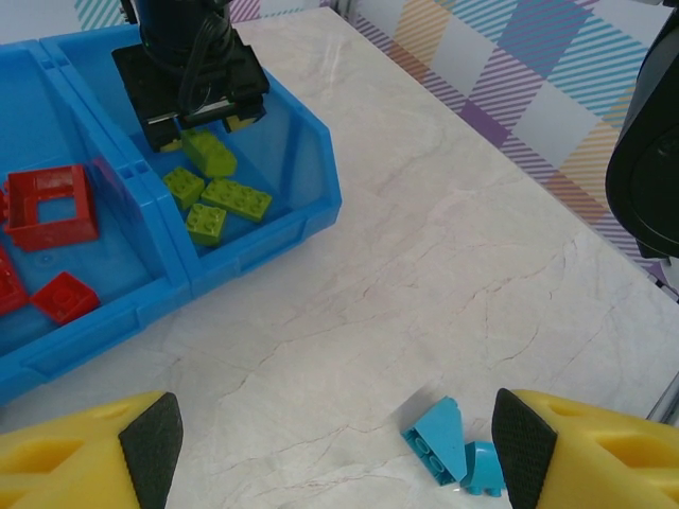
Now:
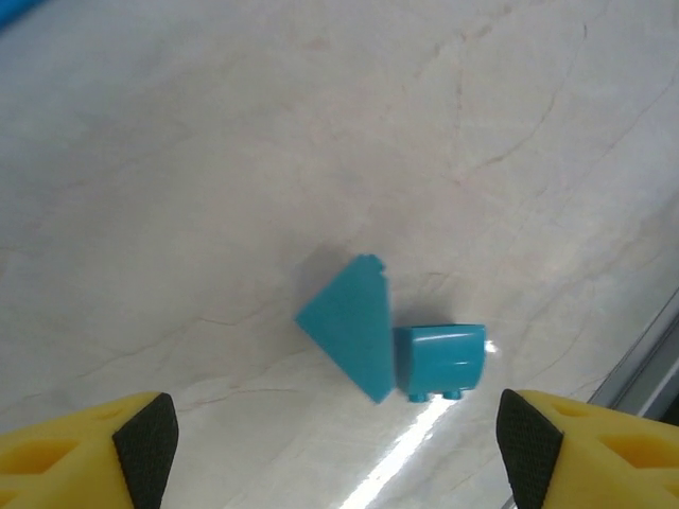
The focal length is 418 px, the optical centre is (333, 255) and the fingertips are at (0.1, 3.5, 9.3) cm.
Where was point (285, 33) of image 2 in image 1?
[397, 278]
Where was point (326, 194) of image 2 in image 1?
[418, 365]
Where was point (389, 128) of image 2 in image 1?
[450, 334]
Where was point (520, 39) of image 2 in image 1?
[517, 295]
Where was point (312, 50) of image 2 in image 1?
[409, 287]
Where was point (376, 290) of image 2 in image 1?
[455, 416]
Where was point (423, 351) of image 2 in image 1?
[480, 458]
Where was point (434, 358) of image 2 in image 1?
[487, 462]
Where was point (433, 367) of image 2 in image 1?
[486, 468]
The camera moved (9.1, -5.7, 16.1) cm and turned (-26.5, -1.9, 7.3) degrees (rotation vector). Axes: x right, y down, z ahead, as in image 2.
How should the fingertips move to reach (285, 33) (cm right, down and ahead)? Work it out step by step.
In image 1: (397, 278)
Lens distortion: small
Corrected for the turn = (397, 278) rotated by (26.5, 1.9, -7.3) degrees = (407, 64)
Parallax in x = 407 - 285 = 122 px
Pixels from centre = 407 - 333 = 74 px
Depth = (focal length × move right - pixels from centre × move ahead) / parallax = (418 × 9.1 - 74 × 16.1) / 122 = (3803.8 - 1191.4) / 122 = 2612.4 / 122 = 21.4 cm
Right of the camera = (x - centre x) × depth / focal length = (285 - 333) × 21.4 / 418 = -2.5 cm
Down from the camera = (y - centre y) × depth / focal length = (33 - 255) × 21.4 / 418 = -11.4 cm
Offset = (right, down, depth) - fingertips = (-2.5, -11.4, 21.4) - (0.1, 3.5, 9.3) = (-2.6, -14.9, 12.1) cm
Would closing now pinch that exact spot? no
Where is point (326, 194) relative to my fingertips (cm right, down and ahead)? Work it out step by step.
In image 1: (418, 365)
Lens distortion: small
Corrected for the turn = (418, 365) rotated by (26.5, 1.9, -7.3) degrees = (433, 156)
Parallax in x = 433 - 326 = 107 px
Pixels from centre = 433 - 333 = 100 px
Depth = (focal length × move right - pixels from centre × move ahead) / parallax = (418 × 9.1 - 100 × 16.1) / 107 = (3803.8 - 1610) / 107 = 2193.8 / 107 = 20.5 cm
Right of the camera = (x - centre x) × depth / focal length = (326 - 333) × 20.5 / 418 = -0.3 cm
Down from the camera = (y - centre y) × depth / focal length = (194 - 255) × 20.5 / 418 = -3.0 cm
Offset = (right, down, depth) - fingertips = (-0.3, -3.0, 20.5) - (0.1, 3.5, 9.3) = (-0.4, -6.5, 11.2) cm
Would closing now pinch that exact spot? no
